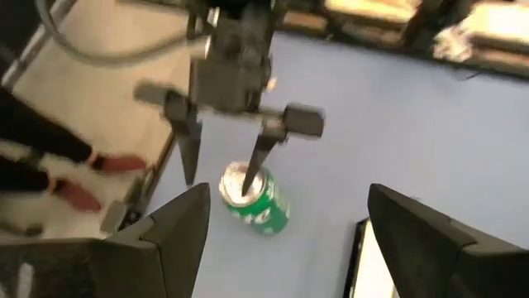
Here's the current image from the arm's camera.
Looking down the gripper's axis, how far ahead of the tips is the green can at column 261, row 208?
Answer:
15.4 centimeters ahead.
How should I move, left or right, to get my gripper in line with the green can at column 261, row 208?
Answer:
Going by the photo, left.
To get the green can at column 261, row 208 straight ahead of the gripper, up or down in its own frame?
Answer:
The gripper should go down.
